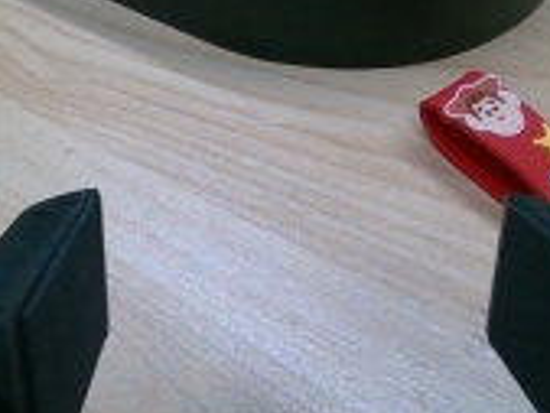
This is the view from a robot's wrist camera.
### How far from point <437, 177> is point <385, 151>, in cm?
About 1.4 cm.

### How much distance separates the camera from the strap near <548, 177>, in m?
About 0.157 m.

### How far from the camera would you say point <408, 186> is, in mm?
About 171 mm.

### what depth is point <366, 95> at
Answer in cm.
About 19.0 cm.

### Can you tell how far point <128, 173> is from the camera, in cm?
About 17.0 cm.

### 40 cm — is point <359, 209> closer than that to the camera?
Yep.

